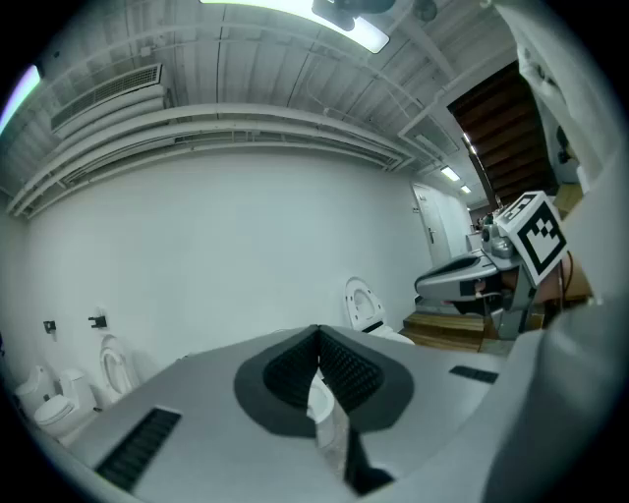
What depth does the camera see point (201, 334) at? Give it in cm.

89.6

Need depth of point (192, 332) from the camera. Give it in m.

0.868

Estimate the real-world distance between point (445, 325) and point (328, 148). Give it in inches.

98.6

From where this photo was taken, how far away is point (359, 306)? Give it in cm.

131.6

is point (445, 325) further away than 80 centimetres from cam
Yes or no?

Yes

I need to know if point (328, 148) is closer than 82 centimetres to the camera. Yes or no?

No

